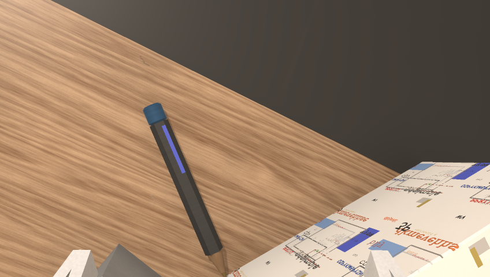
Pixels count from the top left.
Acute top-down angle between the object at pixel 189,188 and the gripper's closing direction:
66°
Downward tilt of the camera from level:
79°
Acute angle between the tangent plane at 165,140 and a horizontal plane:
0°
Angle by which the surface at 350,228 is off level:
90°
